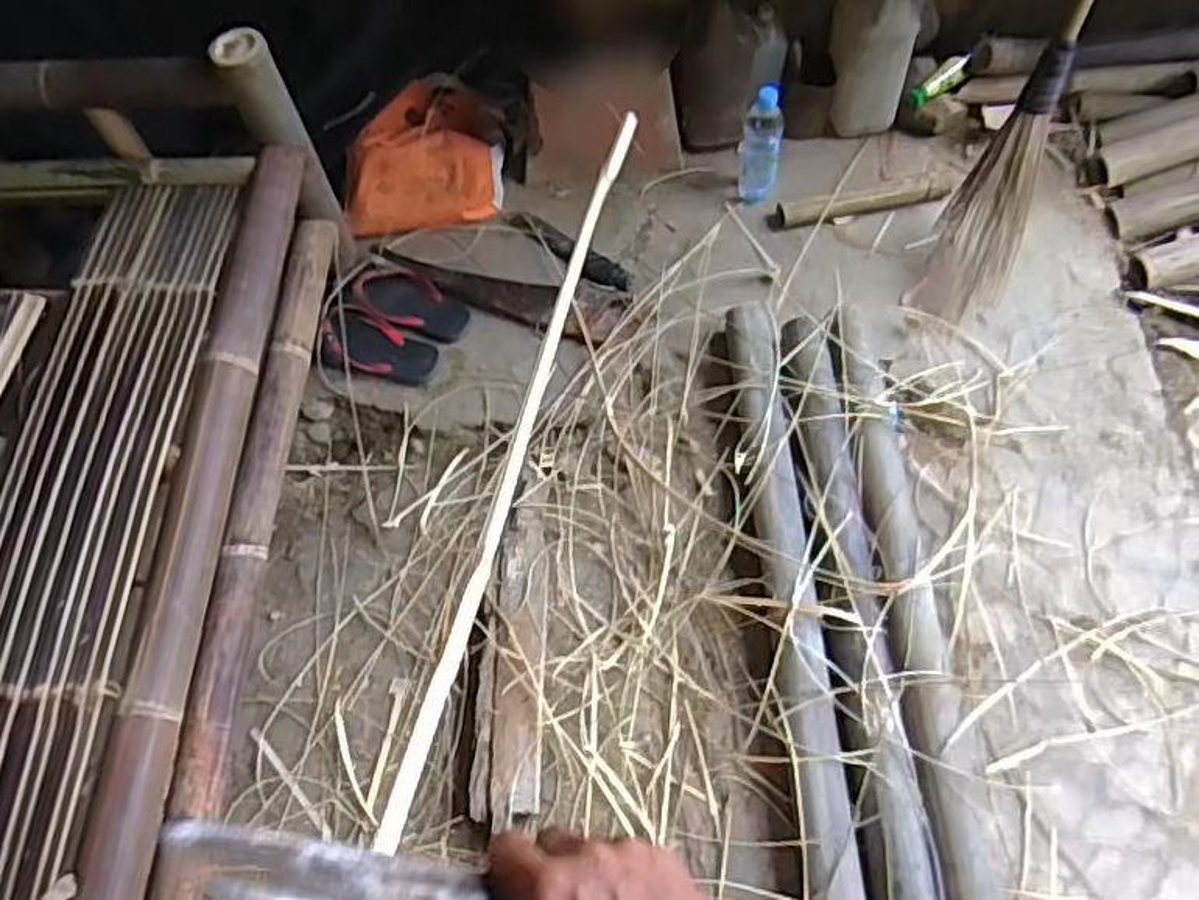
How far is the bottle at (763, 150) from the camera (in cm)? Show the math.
Edge pixels: (770, 83), (751, 203)
Real size ≈ 20.9 cm
Size in pixels = √((770 - 751)² + (203 - 83)²) = 121 px
Focal length ≈ 890 px
Distance from the camera = focal length · real size / size in pixels = 890 · 20.9 / 121 = 153.7 cm
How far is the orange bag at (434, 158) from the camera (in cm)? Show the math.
Edge pixels: (421, 78), (421, 229)
Real size ≈ 27.2 cm
Size in pixels = 229 - 78 = 151 px
Distance from the camera = focal length · real size / size in pixels = 890 · 27.2 / 151 = 160.3 cm
